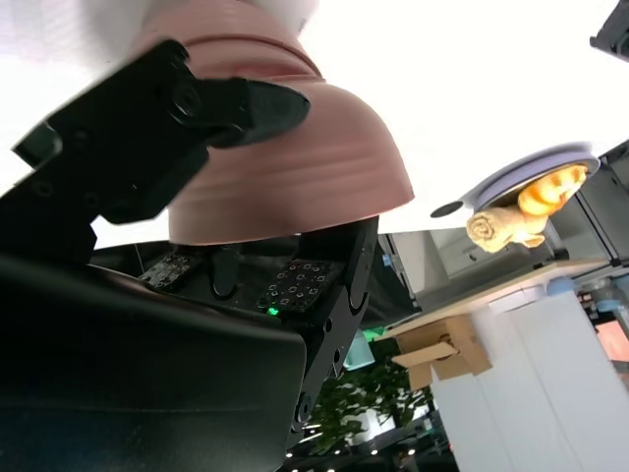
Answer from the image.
Estimate, in the real 3D scene, the distance from the surface at [425, 419] to the surface at [589, 304].

6.9 ft

what is distance between the surface at [543, 320] and the surface at [570, 247]

1.2 ft

I'd like to know which is nearer the camera: the surface at [570, 247] or the surface at [425, 419].

the surface at [570, 247]

checking depth order, the surface at [353, 452] or the surface at [570, 382] nearer the camera?

the surface at [570, 382]

How far away from the viewer does the surface at [465, 416] sit?

6.7 ft

